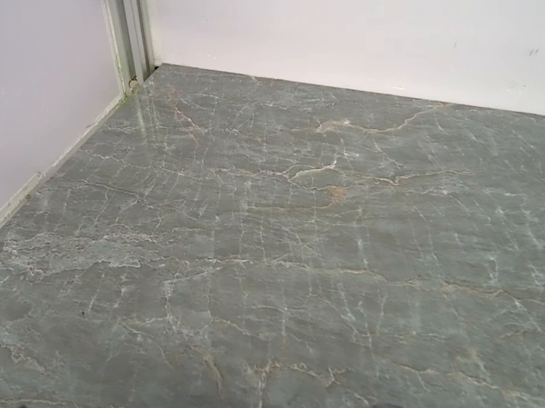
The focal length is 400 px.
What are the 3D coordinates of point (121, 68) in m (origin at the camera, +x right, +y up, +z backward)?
(-0.174, 0.145, -0.441)

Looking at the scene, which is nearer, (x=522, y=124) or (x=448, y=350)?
(x=448, y=350)

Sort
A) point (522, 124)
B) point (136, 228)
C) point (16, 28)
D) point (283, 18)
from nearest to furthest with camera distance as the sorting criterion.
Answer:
point (136, 228), point (16, 28), point (522, 124), point (283, 18)

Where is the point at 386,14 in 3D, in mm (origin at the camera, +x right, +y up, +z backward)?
(106, 172, -411)

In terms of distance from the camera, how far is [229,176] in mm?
313

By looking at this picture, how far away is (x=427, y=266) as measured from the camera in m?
0.261

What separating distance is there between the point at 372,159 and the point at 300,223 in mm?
95

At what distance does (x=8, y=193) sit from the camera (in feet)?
0.985

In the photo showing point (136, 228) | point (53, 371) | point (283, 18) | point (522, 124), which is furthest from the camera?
point (283, 18)

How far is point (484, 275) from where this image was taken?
260 mm

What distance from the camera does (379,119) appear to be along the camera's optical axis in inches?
15.13

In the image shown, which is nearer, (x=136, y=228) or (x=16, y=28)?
(x=136, y=228)

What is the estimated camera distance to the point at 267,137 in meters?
0.354

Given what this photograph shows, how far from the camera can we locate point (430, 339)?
0.738ft

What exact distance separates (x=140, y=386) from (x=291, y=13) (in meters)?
0.370

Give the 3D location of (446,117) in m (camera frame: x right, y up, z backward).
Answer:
(0.154, 0.073, -0.391)

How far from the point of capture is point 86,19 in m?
0.381

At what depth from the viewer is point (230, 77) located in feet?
1.422

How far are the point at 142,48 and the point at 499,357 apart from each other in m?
0.438

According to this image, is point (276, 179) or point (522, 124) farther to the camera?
point (522, 124)

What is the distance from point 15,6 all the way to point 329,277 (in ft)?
1.013

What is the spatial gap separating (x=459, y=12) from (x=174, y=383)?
1.274ft

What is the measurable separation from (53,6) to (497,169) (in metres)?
0.392
